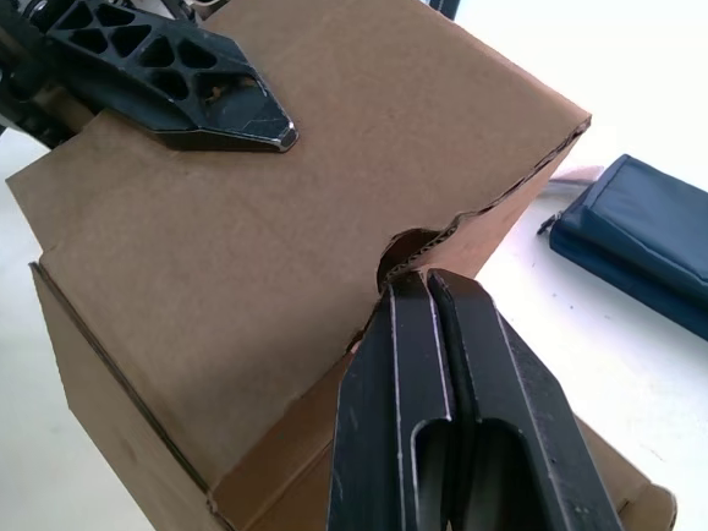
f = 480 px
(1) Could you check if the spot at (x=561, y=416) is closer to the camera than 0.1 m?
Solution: yes
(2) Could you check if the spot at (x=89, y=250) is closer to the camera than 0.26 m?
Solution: yes
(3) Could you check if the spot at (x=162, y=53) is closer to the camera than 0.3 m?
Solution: yes
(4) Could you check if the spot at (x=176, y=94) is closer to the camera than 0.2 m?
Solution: yes
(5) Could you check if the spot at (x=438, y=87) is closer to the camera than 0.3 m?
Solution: yes
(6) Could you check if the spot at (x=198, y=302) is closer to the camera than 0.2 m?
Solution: yes
